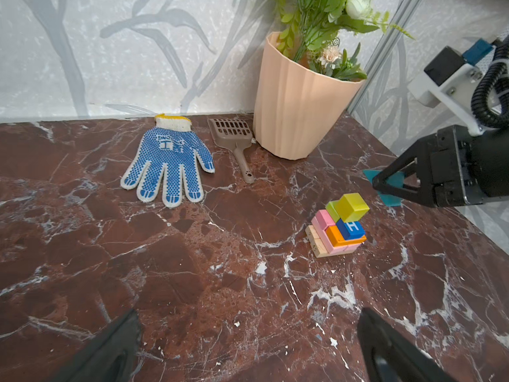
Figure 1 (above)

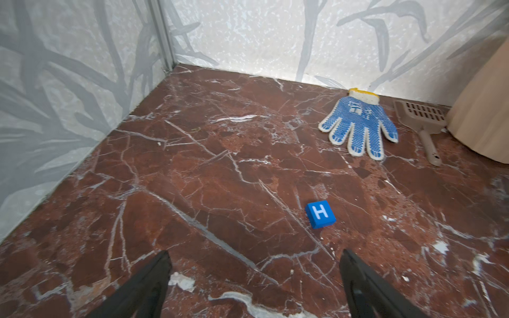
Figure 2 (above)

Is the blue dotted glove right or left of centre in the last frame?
right
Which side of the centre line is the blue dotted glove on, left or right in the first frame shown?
left
